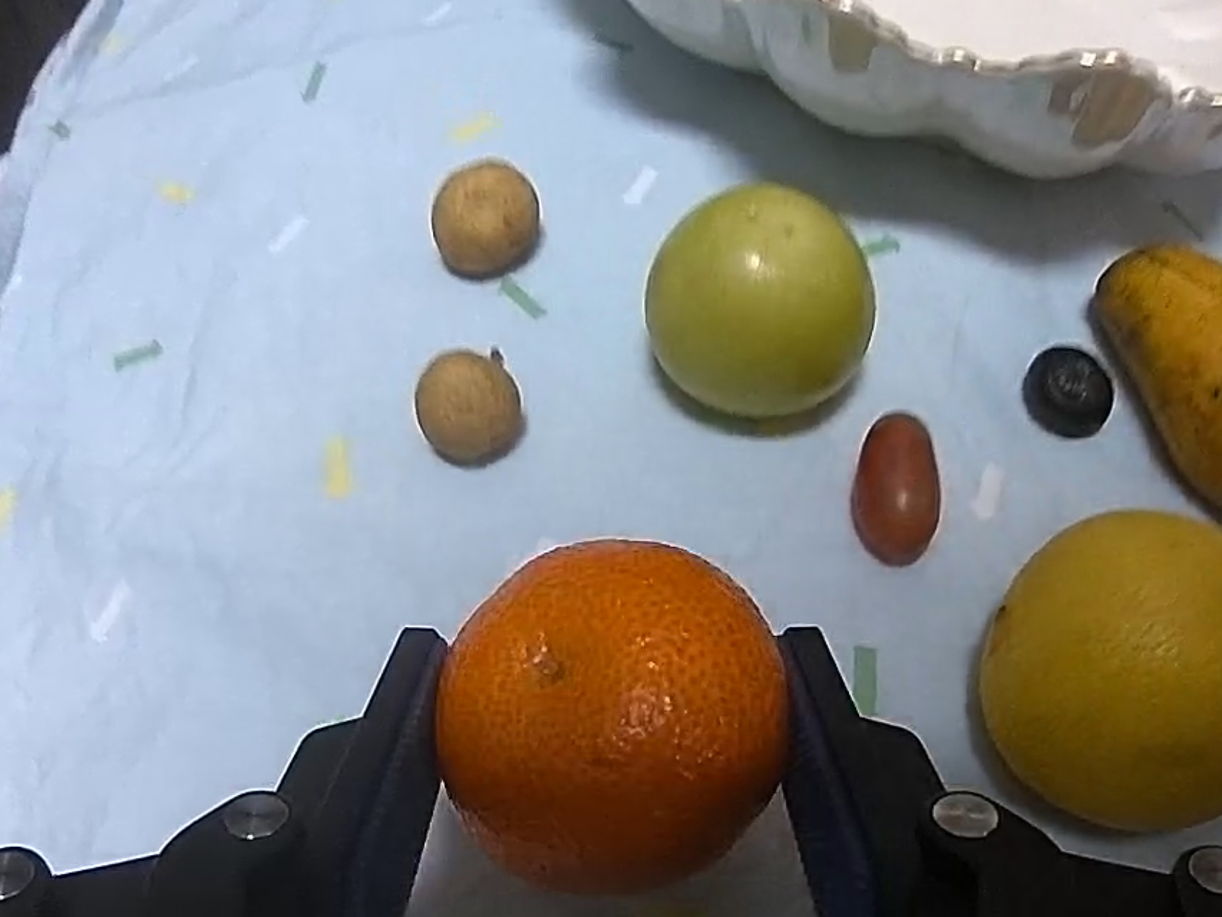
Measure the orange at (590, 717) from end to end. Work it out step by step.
Physical size ≈ 4.1 cm
Opposite edges: (436, 717), (788, 717)
Apparent size = 788 - 436 = 352 px
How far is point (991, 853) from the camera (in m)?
0.07
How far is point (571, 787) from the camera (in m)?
0.09
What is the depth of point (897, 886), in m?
0.07
